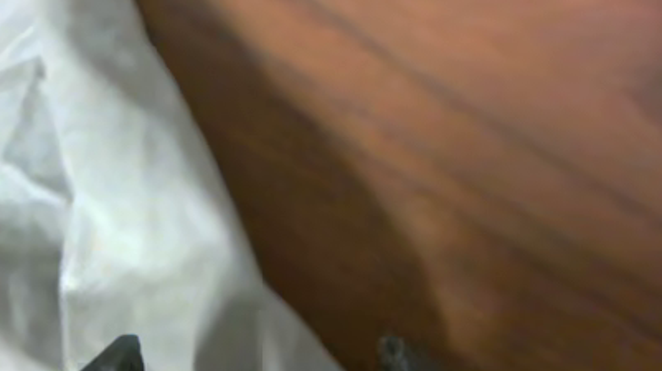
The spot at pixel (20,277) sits 16.3 centimetres from the camera.
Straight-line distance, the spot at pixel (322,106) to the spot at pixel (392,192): 3.6 centimetres.
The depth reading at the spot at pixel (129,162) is 15.8 centimetres.
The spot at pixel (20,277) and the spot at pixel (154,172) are 5.9 centimetres apart.
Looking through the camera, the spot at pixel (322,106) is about 17.8 centimetres away.
